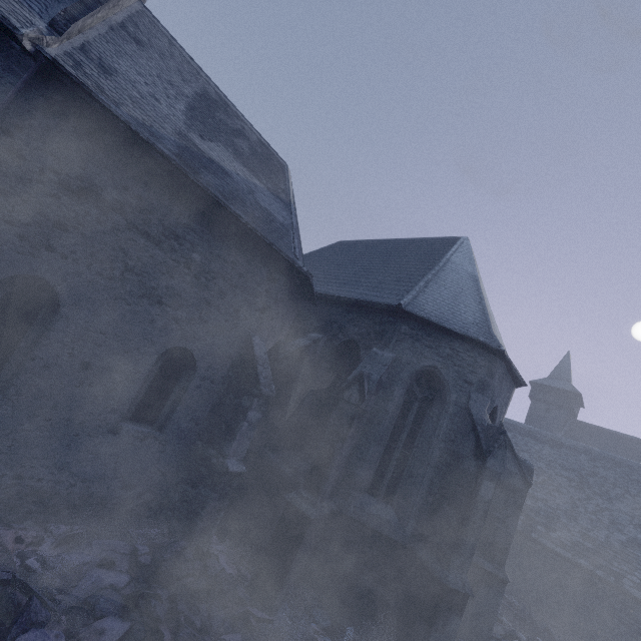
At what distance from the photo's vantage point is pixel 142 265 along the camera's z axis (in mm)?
6543

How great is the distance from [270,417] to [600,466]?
21604 mm

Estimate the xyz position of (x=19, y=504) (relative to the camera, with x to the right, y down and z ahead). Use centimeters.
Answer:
(-545, 333, 581)

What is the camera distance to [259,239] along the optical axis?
8.20m

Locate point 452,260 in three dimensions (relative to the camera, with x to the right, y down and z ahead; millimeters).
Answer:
(4524, -2047, 11008)

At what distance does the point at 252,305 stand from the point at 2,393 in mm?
4968

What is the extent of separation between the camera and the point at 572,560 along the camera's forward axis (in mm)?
14312

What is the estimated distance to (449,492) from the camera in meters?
7.34

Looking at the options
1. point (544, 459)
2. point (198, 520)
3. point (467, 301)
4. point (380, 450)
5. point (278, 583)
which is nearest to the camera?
point (278, 583)

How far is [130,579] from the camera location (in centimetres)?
523

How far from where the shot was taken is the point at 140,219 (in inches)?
252

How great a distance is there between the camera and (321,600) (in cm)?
702

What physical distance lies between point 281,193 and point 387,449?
841 cm

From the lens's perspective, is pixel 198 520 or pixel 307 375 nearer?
pixel 198 520

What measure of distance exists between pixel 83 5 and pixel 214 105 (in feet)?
13.6

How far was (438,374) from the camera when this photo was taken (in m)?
8.40

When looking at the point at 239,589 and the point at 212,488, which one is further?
the point at 212,488

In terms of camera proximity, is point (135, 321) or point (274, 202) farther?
point (274, 202)

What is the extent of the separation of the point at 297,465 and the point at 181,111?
31.0 ft

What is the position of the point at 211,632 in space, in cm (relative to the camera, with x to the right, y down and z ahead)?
(-170, 489, 503)

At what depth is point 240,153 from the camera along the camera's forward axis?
30.8 ft

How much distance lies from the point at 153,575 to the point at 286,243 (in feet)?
25.1

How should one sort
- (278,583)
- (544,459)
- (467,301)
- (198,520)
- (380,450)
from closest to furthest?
(278,583) < (198,520) < (380,450) < (467,301) < (544,459)
